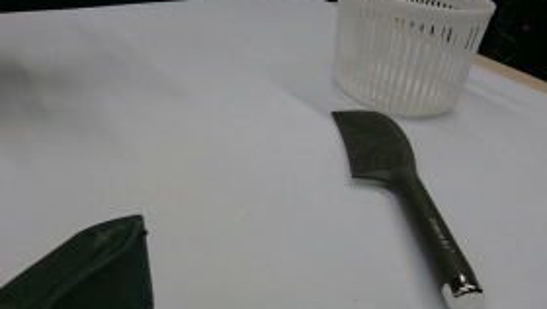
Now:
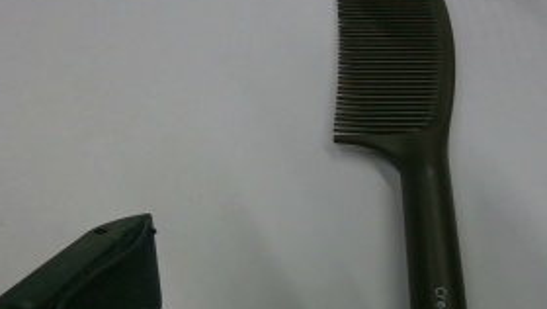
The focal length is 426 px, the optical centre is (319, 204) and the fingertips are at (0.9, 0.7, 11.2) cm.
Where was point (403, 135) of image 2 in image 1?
[390, 171]
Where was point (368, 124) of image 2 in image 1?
[368, 166]
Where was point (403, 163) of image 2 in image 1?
[394, 183]
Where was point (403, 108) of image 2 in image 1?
[387, 161]
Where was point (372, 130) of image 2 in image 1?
[371, 169]
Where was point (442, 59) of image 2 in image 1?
[402, 141]
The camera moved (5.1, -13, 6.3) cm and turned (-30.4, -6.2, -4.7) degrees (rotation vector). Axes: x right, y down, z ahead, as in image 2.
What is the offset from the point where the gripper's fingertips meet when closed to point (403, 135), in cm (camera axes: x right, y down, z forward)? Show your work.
Match in image 1: (390, 171)
Lens distortion: small
Corrected for the turn = (390, 171) rotated by (30.4, 6.2, 4.7) degrees = (474, -87)
Parallax in y = -87 − 135 = -222 px
Pixels from centre = -87 − 204 = -291 px
Depth = (focal length × move down − pixels from centre × move ahead) ÷ parallax = (426 × (-13) − (-291) × 6.3) ÷ (-222) = (-5538 − (-1833.3)) ÷ (-222) = -3704.7 ÷ (-222) = 16.7 cm
Right of the camera = (x − centre x) × depth ÷ focal length = (403 − 319) × 16.7 ÷ 426 = 3.3 cm
Down from the camera = (y − centre y) × depth ÷ focal length = (135 − 204) × 16.7 ÷ 426 = -2.7 cm
From the fingertips = (right, down, depth) − fingertips = (3.3, -2.7, 16.7) − (0.9, 0.7, 11.2) = (2.4, -3.4, 5.5) cm
Would closing now pinch that exact spot? no
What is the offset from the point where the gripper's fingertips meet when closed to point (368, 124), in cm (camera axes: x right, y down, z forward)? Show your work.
Match in image 1: (368, 166)
Lens distortion: small
Corrected for the turn = (368, 166) rotated by (30.4, 6.2, 4.7) degrees = (448, -96)
Parallax in y = -96 − 124 = -220 px
Pixels from centre = -96 − 204 = -300 px
Depth = (focal length × move down − pixels from centre × move ahead) ÷ parallax = (426 × (-13) − (-300) × 6.3) ÷ (-220) = (-5538 − (-1890)) ÷ (-220) = -3648 ÷ (-220) = 16.6 cm
Right of the camera = (x − centre x) × depth ÷ focal length = (368 − 319) × 16.6 ÷ 426 = 1.9 cm
Down from the camera = (y − centre y) × depth ÷ focal length = (124 − 204) × 16.6 ÷ 426 = -3.1 cm
From the fingertips = (right, down, depth) − fingertips = (1.9, -3.1, 16.6) − (0.9, 0.7, 11.2) = (1.0, -3.8, 5.4) cm
Would closing now pinch that exact spot? no
